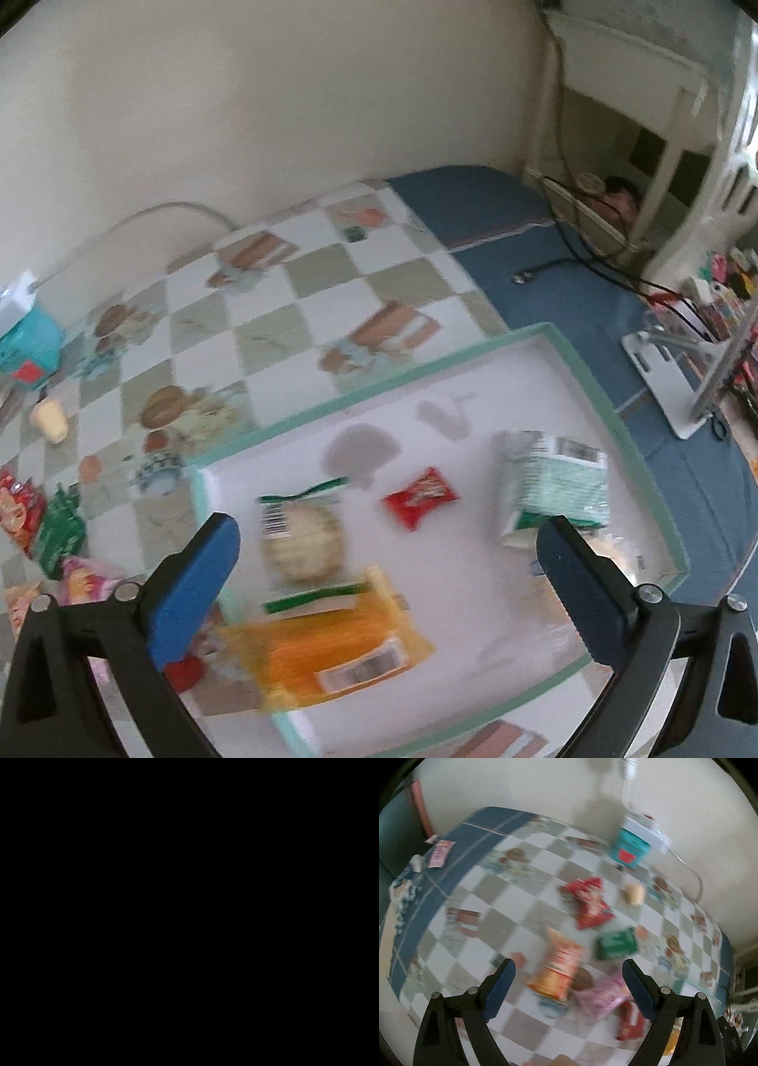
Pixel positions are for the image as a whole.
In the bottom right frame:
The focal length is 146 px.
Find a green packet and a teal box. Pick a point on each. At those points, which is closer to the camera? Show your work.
Green packet: at (617, 945), depth ≈ 23.0 cm
Teal box: at (630, 849), depth ≈ 28.7 cm
Compare the depths: 23.0 < 28.7
Answer: green packet
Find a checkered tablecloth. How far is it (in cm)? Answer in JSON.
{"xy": [493, 905], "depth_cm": 24.8}
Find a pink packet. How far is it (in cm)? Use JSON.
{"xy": [602, 995], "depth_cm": 18.6}
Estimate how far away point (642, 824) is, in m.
0.234
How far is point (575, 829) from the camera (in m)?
0.367
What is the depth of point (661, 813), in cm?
22.0
